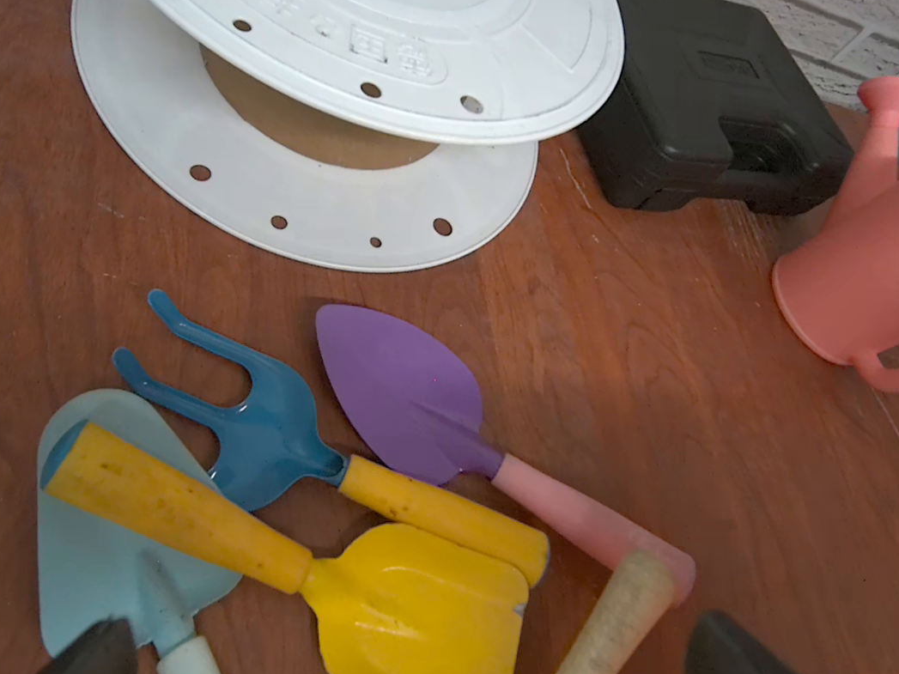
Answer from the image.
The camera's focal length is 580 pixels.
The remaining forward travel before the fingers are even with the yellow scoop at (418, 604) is 0.096 m.
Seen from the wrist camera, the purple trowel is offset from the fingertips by 0.004 m left.
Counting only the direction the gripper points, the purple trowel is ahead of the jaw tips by 0.179 m.
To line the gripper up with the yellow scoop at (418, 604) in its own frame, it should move 0.002 m right and 0.118 m down.
